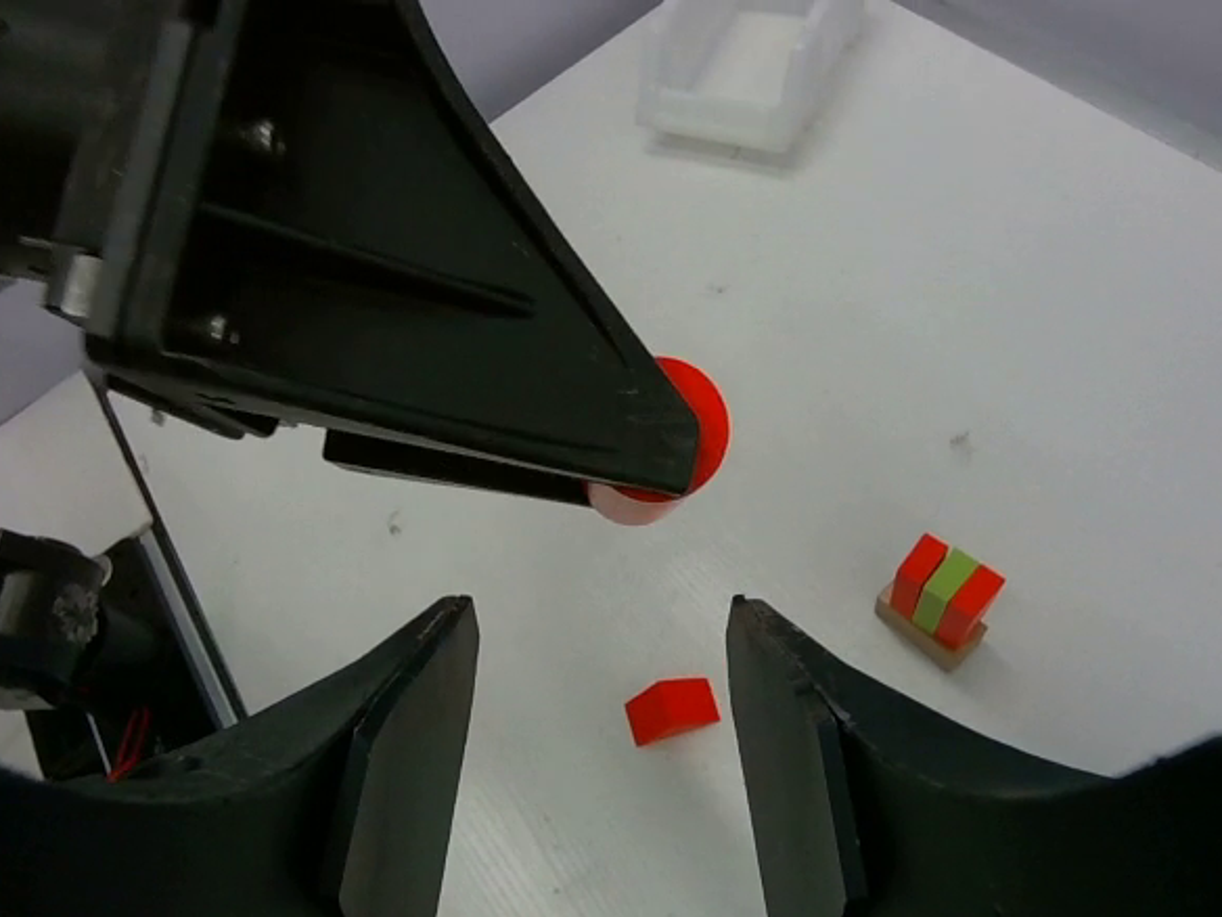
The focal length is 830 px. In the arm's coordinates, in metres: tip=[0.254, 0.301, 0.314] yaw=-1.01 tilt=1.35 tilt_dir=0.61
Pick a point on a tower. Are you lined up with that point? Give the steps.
Tower: at (940, 597)
Going straight down, the gripper lands at: (735, 825)
Error right in the picture ≈ 0.104 m
Error up in the picture ≈ 0.085 m
Picture right, in the arm's axes = (cos(yaw), sin(yaw)) = (cos(-1.01), sin(-1.01)) = (0.532, -0.847)
Picture up, in the arm's axes = (-sin(yaw), cos(yaw)) = (0.847, 0.532)
Move = error right × picture right + error up × picture up = 0.104 × (0.532, -0.847) + 0.085 × (0.847, 0.532) = (0.127, -0.043) m
New position = tip + move = (0.254, 0.301) + (0.127, -0.043) = (0.381, 0.258) m
Length of the move = √(0.127² + (-0.043)²) = 0.134 m
Lined up (within 0.02 m)? 0.134 ≥ 0.02, so no
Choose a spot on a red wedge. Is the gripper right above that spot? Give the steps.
Red wedge: at (672, 710)
Going straight down, the gripper lands at: (735, 825)
Error right in the picture ≈ -0.027 m
Error up in the picture ≈ 0.053 m
Picture right, in the arm's axes = (cos(yaw), sin(yaw)) = (cos(-1.01), sin(-1.01)) = (0.532, -0.847)
Picture up, in the arm's axes = (-sin(yaw), cos(yaw)) = (0.847, 0.532)
Move = error right × picture right + error up × picture up = -0.027 × (0.532, -0.847) + 0.053 × (0.847, 0.532) = (0.031, 0.051) m
New position = tip + move = (0.254, 0.301) + (0.031, 0.051) = (0.285, 0.352) m
Length of the move = √(0.031² + 0.051²) = 0.060 m
Lined up (within 0.02 m)? 0.060 ≥ 0.02, so no
